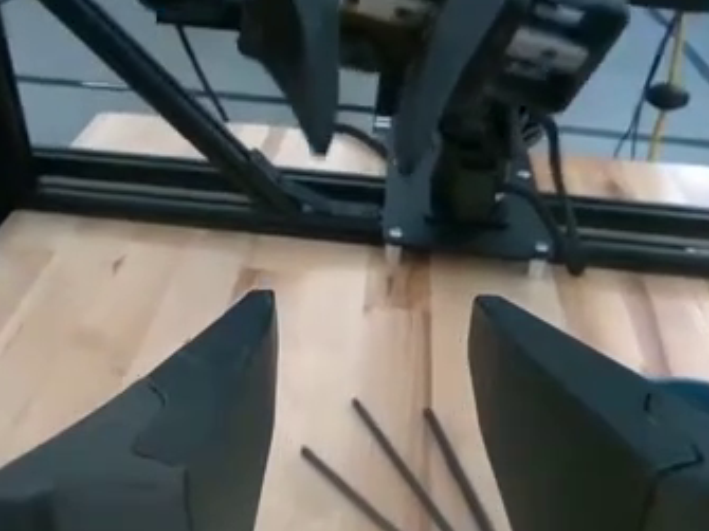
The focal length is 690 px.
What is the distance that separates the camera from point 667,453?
0.06m

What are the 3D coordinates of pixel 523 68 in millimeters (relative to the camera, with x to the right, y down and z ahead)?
(69, -81, 284)

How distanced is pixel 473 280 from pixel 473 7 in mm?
290

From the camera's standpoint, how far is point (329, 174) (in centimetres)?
58.2

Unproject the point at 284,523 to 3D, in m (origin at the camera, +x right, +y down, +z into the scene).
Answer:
(-0.035, 0.129, 0.344)

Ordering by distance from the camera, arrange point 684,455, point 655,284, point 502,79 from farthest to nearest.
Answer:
point 655,284
point 502,79
point 684,455

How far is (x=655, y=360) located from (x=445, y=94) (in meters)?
0.30

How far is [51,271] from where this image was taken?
0.48 metres

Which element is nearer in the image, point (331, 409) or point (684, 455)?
point (684, 455)

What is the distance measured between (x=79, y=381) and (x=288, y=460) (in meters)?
0.14

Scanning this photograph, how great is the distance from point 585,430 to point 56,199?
0.54 m

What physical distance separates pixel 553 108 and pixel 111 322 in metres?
0.31

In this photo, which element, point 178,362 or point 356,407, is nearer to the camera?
point 178,362

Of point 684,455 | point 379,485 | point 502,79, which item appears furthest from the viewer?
point 379,485

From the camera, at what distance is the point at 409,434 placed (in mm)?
394

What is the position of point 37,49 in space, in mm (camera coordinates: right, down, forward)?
(-1385, -941, 2891)

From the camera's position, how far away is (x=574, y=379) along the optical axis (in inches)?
3.06

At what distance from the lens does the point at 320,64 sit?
0.720 ft

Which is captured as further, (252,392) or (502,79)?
(502,79)

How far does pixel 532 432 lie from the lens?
8.5cm

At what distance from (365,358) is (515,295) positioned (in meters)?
0.13

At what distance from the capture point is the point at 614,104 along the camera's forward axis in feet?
9.21

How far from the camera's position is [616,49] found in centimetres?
331.1
